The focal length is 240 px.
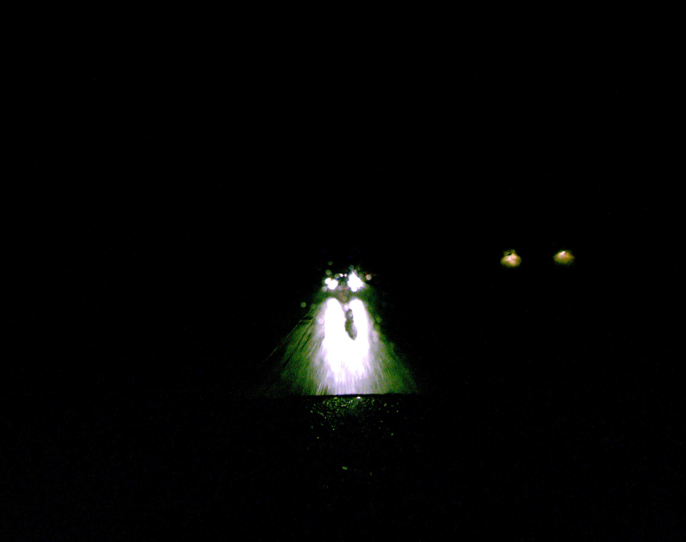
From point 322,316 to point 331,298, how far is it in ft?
20.3

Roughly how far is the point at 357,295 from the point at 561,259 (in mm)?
79992

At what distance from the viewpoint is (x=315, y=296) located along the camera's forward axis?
16676 millimetres

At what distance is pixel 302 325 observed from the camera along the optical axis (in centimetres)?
785

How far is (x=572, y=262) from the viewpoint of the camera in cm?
6855

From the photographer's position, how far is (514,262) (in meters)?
69.0

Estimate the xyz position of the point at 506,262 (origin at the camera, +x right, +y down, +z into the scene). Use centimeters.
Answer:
(4640, -326, 6893)

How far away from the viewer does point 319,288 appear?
987 inches

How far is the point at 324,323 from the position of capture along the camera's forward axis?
26.8 feet

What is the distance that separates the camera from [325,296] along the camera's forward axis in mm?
16610

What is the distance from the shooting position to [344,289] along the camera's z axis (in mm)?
15669

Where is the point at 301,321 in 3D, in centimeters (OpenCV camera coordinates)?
(-151, 169, 859)

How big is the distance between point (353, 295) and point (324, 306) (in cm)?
535

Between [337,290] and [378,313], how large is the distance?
6479 millimetres

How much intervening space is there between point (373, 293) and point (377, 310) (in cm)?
794

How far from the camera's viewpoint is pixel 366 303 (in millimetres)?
12477

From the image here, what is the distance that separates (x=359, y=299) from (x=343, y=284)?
2.58m

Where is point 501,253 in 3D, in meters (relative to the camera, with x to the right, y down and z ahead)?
(45.08, -5.75, 68.99)
